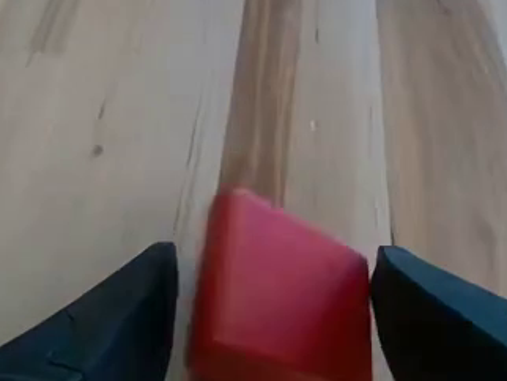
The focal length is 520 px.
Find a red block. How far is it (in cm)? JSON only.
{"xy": [281, 320], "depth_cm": 9.2}
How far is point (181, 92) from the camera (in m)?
0.138
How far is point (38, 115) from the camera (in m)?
0.127
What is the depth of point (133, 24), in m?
0.148
